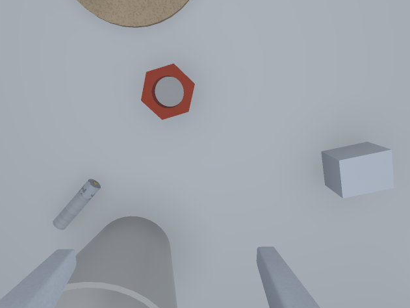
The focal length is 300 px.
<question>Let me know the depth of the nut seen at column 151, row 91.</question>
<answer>Roughly 0.196 metres</answer>
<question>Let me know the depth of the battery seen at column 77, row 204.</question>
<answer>Roughly 0.218 metres</answer>
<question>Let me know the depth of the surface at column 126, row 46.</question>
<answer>Roughly 0.205 metres</answer>
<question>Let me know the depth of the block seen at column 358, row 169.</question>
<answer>Roughly 0.201 metres</answer>
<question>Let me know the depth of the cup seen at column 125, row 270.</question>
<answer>Roughly 0.150 metres</answer>
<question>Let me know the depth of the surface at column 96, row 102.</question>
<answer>Roughly 0.213 metres</answer>
